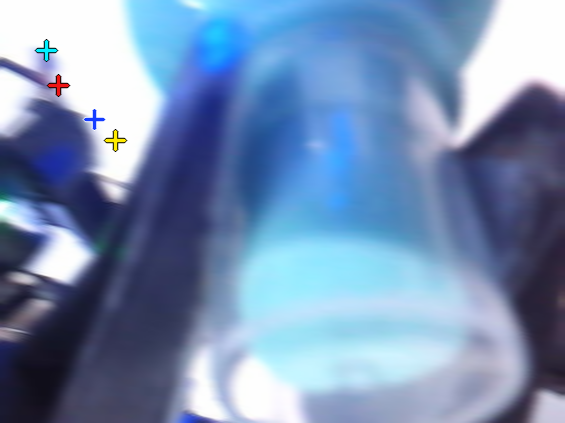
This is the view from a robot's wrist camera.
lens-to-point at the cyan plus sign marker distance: 38 cm
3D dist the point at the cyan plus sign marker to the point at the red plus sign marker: 3 cm
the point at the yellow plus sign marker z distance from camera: 41 cm
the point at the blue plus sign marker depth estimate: 41 cm
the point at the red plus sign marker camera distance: 40 cm
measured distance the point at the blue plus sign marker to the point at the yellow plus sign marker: 2 cm
